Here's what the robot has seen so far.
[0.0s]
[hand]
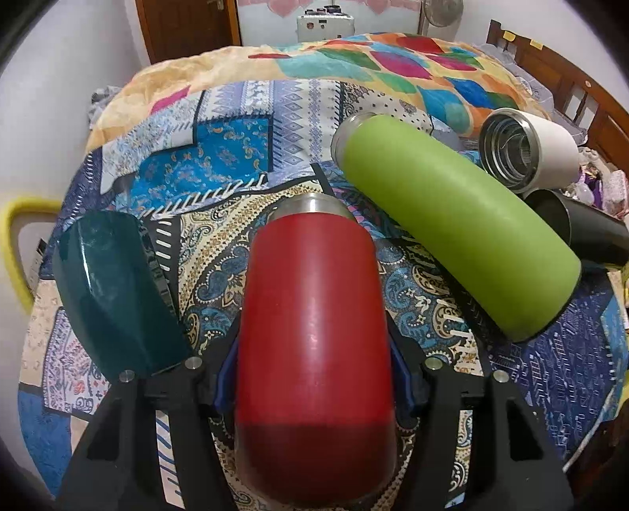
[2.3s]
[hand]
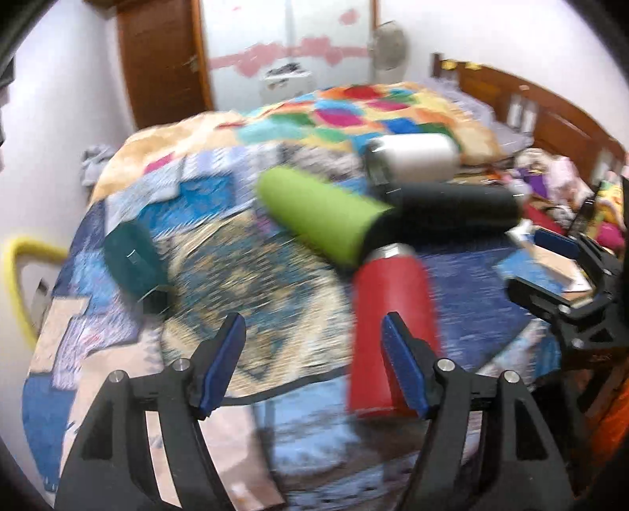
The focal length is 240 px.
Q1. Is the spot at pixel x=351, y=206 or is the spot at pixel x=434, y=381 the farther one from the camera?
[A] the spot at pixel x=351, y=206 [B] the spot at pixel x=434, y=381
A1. A

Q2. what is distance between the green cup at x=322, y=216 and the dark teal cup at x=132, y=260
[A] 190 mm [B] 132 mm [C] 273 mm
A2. A

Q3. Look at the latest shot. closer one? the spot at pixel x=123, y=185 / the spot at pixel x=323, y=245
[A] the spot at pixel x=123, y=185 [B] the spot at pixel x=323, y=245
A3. B

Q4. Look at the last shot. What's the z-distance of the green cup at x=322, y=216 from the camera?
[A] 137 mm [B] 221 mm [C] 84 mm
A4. B

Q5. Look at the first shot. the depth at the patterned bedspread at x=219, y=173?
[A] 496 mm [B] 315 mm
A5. B

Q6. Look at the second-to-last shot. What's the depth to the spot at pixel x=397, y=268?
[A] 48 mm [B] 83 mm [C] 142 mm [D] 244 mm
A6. C

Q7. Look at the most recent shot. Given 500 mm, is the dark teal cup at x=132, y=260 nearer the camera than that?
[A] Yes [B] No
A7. A

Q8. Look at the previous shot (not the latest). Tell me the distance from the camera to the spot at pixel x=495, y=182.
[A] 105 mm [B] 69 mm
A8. A

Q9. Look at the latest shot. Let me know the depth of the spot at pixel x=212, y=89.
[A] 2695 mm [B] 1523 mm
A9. B

